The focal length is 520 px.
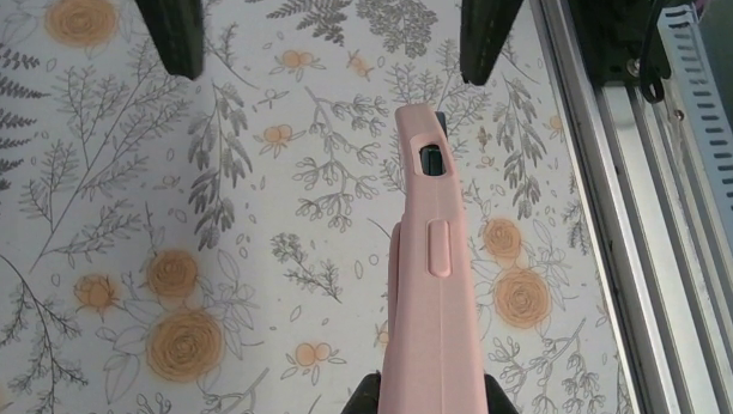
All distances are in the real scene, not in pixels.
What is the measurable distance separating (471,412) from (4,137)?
0.336m

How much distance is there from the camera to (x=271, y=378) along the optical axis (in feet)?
0.962

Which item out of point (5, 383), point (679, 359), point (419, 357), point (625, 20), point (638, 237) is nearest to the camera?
point (419, 357)

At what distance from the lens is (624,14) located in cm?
39.6

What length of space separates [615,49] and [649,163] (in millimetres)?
93

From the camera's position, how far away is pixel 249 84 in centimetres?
34.8

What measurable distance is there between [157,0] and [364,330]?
0.719 feet

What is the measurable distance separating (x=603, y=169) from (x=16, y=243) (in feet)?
1.217

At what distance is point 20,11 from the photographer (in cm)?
34.0

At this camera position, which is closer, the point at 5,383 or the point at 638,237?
the point at 5,383

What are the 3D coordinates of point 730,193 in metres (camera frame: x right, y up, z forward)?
(0.281, 0.011, 0.373)

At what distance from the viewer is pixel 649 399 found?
317 millimetres

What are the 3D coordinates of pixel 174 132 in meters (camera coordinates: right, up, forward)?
(-0.116, 0.046, 0.330)

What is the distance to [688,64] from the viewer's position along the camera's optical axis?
40.7 centimetres

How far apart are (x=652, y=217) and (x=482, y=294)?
0.480ft

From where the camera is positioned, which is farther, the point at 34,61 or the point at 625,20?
the point at 625,20

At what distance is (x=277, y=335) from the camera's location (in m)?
0.301

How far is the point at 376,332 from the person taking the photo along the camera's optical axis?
30.9 cm

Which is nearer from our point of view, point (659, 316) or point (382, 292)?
point (382, 292)

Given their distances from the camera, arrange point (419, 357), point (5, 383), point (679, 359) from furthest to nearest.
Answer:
1. point (679, 359)
2. point (5, 383)
3. point (419, 357)

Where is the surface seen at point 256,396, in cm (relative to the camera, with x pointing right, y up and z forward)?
(-6.0, -10.5, 29.0)

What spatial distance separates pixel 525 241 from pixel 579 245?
0.133 ft

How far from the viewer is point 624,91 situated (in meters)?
0.390
